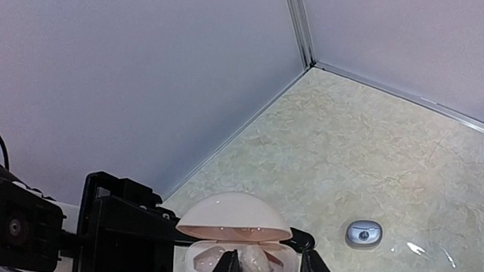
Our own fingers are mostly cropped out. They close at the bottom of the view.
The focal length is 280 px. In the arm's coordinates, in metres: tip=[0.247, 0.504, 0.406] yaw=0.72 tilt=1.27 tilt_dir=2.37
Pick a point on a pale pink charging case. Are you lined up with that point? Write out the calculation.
Pale pink charging case: pixel (230, 221)
Where the gripper would land if lowered vertically: (273, 267)
Error right in the image ≈ -0.012 m
Error up in the image ≈ 0.014 m
Image right, in the arm's axes = (cos(yaw), sin(yaw)) = (cos(0.72), sin(0.72)) = (0.752, 0.659)
Image up, in the arm's axes = (-sin(yaw), cos(yaw)) = (-0.659, 0.752)
Move = error right × image right + error up × image up = -0.012 × (0.752, 0.659) + 0.014 × (-0.659, 0.752) = (-0.018, 0.003) m
Target = tip + move = (0.247, 0.504) + (-0.018, 0.003) = (0.229, 0.507) m
Length of the move = √((-0.018)² + 0.003²) = 0.018 m
Lined up (within 0.02 m)? 0.018 < 0.02, so yes
